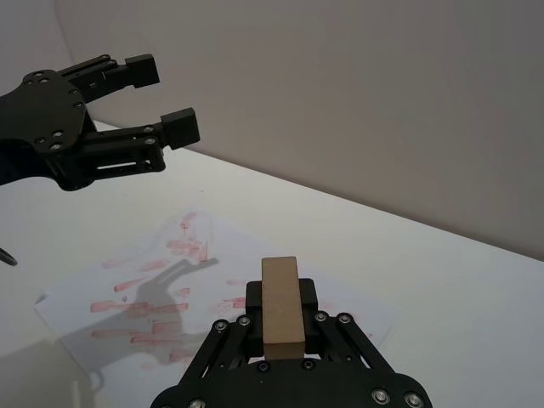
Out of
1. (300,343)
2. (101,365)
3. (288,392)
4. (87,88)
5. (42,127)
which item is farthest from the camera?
(101,365)

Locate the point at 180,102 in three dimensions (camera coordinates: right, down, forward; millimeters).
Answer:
(-164, -179, 586)

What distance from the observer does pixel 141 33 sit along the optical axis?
56.8 centimetres

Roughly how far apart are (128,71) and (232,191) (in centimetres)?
27.7

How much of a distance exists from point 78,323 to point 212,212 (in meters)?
0.201

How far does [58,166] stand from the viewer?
0.179 meters

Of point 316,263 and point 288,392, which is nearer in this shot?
point 288,392

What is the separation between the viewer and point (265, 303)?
14.8cm

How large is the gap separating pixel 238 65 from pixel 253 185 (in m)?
0.178

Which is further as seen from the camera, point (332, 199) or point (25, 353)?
point (332, 199)

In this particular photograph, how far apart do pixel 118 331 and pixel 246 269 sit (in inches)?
5.34

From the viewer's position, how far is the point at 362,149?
433mm

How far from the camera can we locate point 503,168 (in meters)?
0.352

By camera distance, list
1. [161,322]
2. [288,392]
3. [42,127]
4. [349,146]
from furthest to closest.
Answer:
[349,146] > [161,322] > [42,127] > [288,392]

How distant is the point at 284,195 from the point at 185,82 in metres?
0.262

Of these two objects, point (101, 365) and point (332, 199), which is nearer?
point (101, 365)

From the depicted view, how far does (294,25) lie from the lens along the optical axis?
1.355ft

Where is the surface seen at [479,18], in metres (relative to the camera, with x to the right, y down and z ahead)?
(0.193, -0.175, 0.310)

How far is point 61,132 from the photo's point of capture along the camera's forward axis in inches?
7.15

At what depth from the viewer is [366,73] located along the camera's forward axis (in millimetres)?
389

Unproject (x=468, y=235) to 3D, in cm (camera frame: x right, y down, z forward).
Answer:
(23.7, 3.9, 40.4)

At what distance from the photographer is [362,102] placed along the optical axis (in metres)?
0.407

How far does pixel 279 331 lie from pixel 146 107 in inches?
24.22
